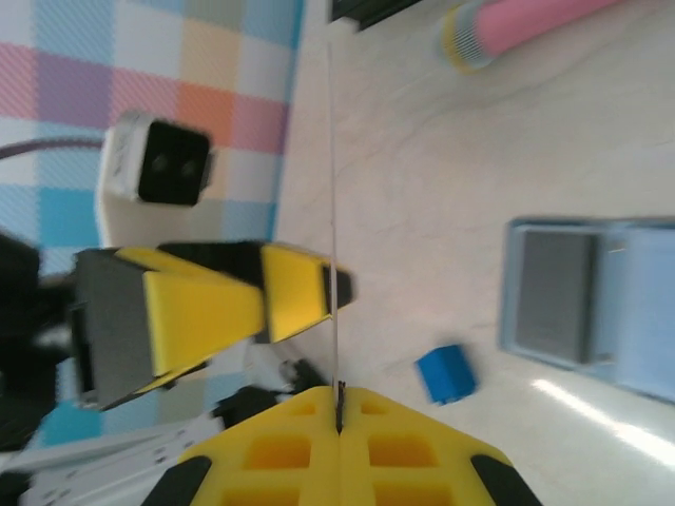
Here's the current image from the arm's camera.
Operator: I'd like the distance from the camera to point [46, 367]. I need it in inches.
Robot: 10 inches.
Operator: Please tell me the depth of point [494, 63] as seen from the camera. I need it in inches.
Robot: 13 inches.
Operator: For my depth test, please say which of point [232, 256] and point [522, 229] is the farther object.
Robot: Point [522, 229].
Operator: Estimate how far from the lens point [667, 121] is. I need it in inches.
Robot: 9 inches.
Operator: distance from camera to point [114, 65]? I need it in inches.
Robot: 22 inches.
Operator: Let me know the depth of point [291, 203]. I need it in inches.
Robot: 26 inches.
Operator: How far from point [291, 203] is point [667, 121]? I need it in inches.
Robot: 19 inches.
